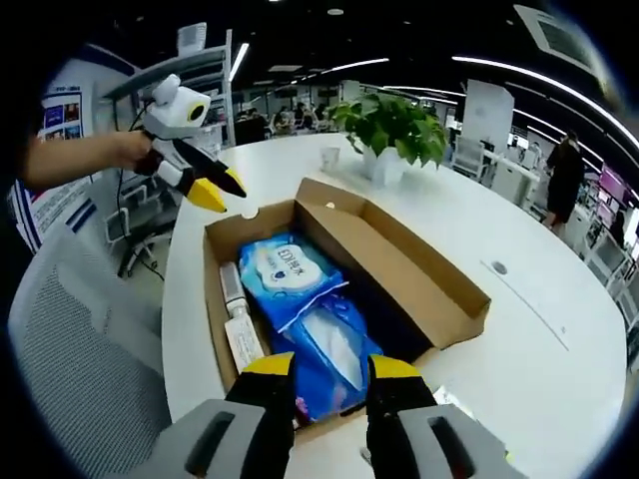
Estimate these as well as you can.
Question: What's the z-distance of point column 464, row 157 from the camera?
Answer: Estimated at 236.2 cm.

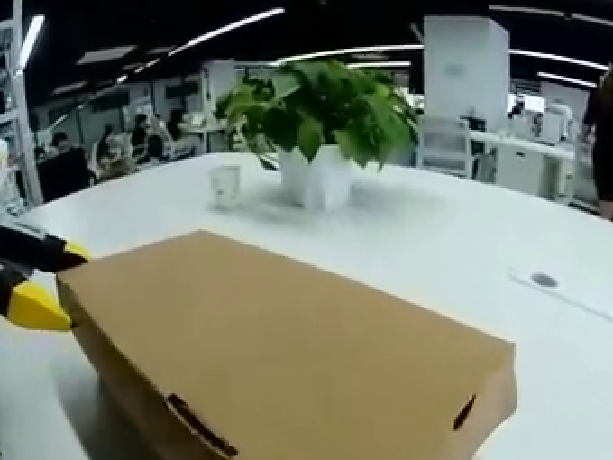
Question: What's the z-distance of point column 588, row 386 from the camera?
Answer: Estimated at 25.3 cm.

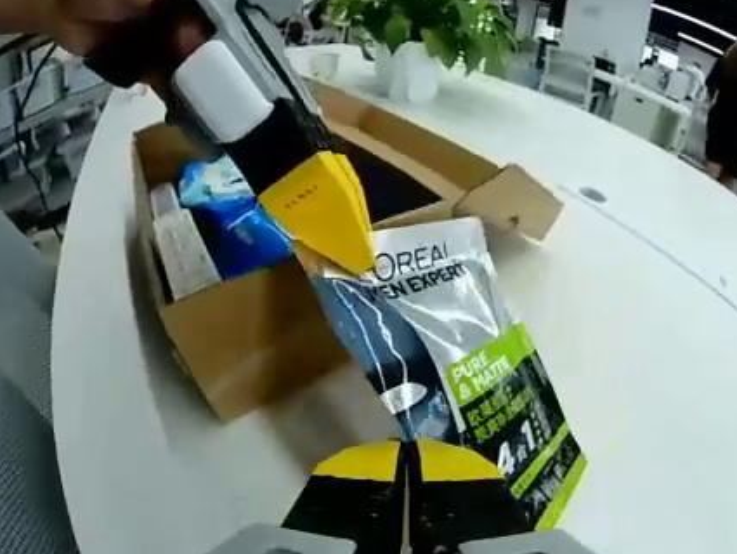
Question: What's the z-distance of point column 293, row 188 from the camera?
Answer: Estimated at 11.3 cm.

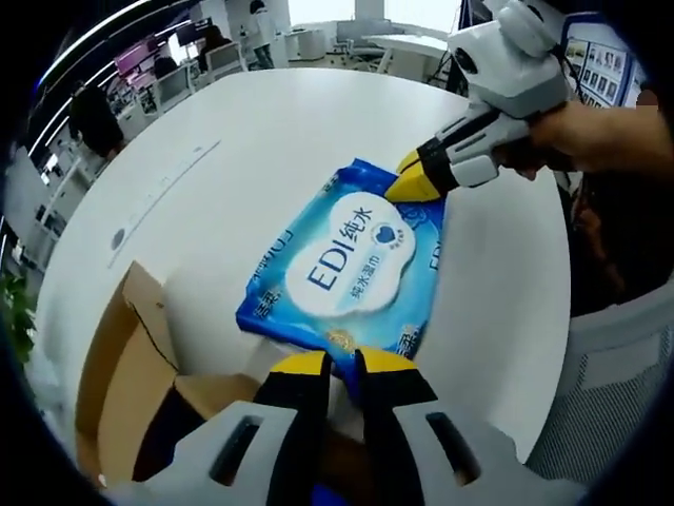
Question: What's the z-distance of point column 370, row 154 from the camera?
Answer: Estimated at 26.4 cm.

